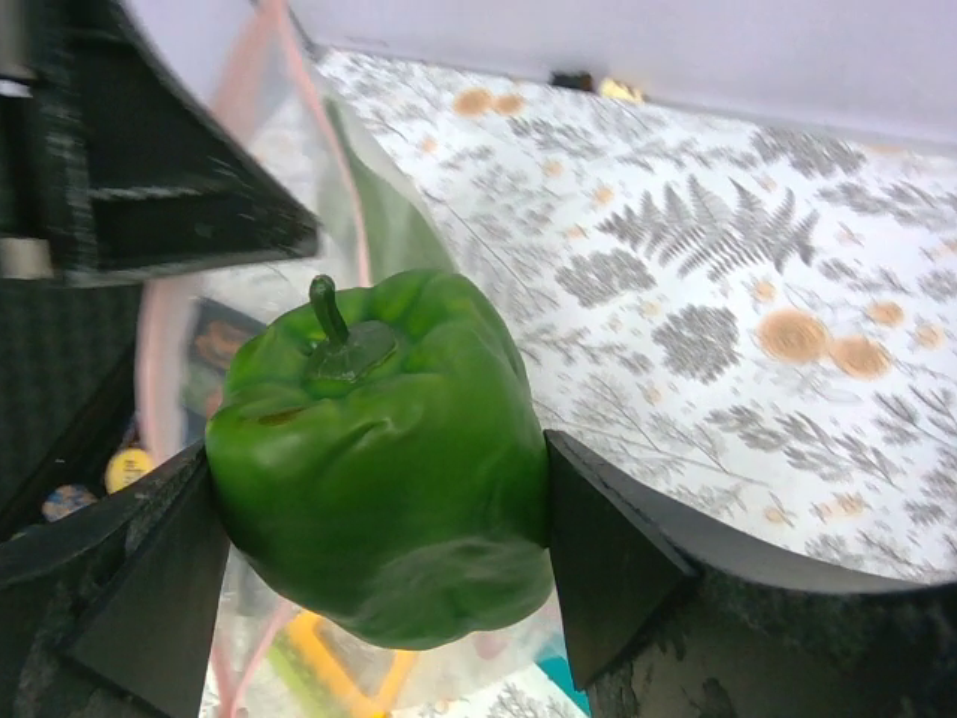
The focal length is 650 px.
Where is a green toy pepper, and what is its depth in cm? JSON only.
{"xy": [374, 437], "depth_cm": 11.3}
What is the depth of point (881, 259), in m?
0.446
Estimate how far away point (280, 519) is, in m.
0.116
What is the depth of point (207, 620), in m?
0.123
